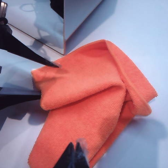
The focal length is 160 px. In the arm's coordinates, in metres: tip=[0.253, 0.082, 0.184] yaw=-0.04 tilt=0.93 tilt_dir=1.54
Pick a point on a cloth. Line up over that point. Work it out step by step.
Cloth: pixel (91, 101)
Going straight down, the gripper lands at: (84, 146)
Offset right in the picture ≈ 0.008 m
Offset up in the picture ≈ 0.056 m
Picture right, in the arm's axes = (cos(yaw), sin(yaw)) = (cos(-0.04), sin(-0.04)) = (0.999, -0.040)
Picture up, in the arm's axes = (-sin(yaw), cos(yaw)) = (0.040, 0.999)
Move = offset right * picture right + offset up * picture up = 0.008 * (0.999, -0.040) + 0.056 * (0.040, 0.999) = (0.010, 0.056) m
Target = tip + move = (0.253, 0.082) + (0.010, 0.056) = (0.263, 0.138) m
Length of the move = sqrt(0.010^2 + 0.056^2) = 0.057 m
Lined up to begin with (within 0.02 m)? 0.057 >= 0.02, so no
